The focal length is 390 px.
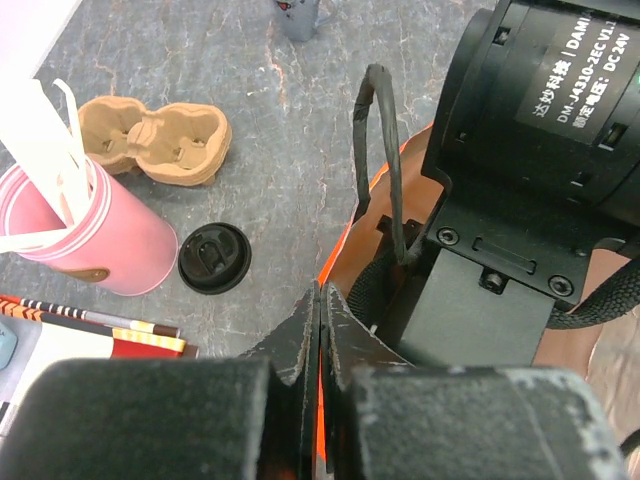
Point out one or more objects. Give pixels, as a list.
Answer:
- black handle (384, 149)

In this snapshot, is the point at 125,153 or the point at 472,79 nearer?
the point at 472,79

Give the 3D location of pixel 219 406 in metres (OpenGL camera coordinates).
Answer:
(-0.009, -0.013, -0.032)

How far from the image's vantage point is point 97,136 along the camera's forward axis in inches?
20.50

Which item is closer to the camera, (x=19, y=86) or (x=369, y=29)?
(x=19, y=86)

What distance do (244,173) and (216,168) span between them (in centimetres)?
5.2

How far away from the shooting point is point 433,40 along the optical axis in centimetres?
56.2

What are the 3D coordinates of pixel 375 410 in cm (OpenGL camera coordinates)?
(0.4, -1.4, -3.2)

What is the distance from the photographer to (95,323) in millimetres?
454

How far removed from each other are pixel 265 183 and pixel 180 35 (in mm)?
327

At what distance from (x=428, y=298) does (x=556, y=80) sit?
71 millimetres

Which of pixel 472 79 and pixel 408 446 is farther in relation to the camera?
pixel 472 79

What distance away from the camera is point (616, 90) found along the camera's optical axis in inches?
3.87

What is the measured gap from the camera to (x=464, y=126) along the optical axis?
0.12 metres

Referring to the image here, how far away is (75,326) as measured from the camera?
45.2 centimetres

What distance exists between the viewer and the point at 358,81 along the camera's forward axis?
0.55 m

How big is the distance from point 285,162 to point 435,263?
1.337 feet

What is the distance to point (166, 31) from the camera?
2.089 ft
